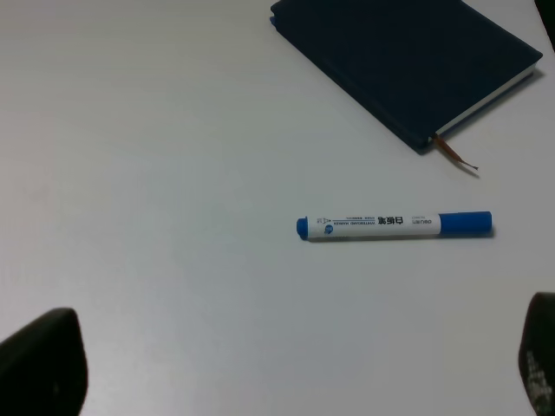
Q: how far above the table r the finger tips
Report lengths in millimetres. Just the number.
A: 219
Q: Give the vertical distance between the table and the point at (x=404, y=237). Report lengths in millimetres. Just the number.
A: 0
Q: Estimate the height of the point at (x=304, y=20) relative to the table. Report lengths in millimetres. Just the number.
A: 16
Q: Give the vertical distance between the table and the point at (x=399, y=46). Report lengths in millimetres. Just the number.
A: 17
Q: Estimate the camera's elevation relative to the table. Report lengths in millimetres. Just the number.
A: 339
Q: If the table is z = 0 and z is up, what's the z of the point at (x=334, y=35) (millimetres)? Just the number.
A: 16
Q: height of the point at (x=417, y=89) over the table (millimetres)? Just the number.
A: 16
